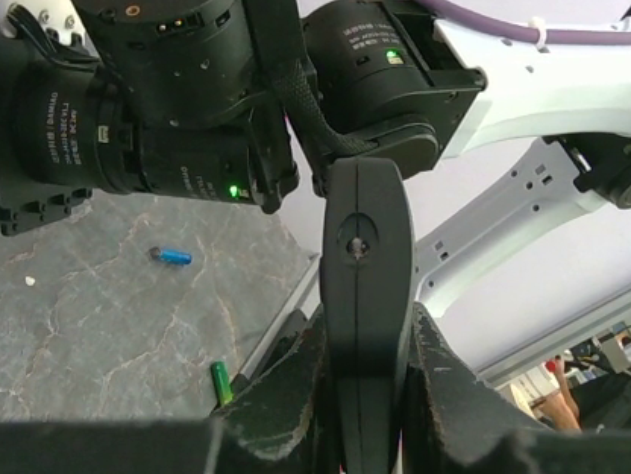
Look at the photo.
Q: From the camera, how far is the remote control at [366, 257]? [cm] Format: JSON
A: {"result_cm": 8.7}
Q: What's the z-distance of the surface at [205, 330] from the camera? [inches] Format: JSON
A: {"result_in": 20.6}
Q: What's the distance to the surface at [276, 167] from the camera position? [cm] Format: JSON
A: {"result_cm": 26.7}
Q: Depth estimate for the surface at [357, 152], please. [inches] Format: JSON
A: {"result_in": 9.7}
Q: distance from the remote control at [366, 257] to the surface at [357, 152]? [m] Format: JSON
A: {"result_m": 0.164}
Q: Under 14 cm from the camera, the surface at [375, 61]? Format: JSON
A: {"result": false}
